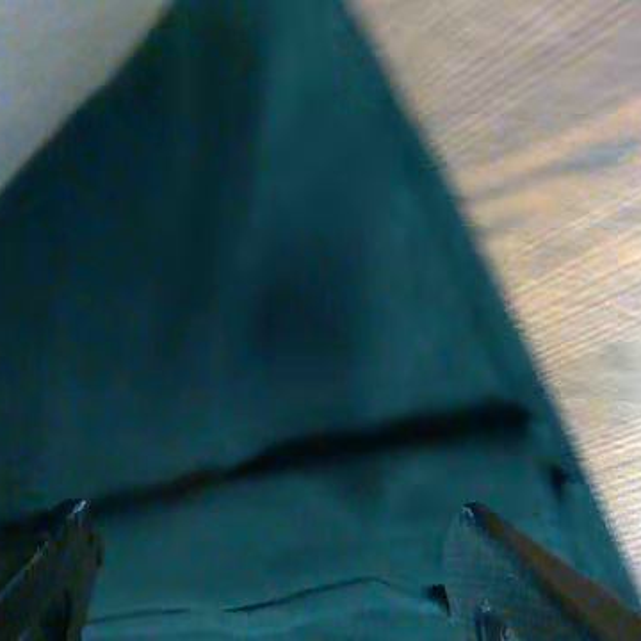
**Give the along-axis distance from the fingertip plane to the fabric at column 223, row 339. A rough figure will do. Say it as you would aloud.**
twelve centimetres

**I'm aiming for the fabric at column 223, row 339: left or right from here?**
left

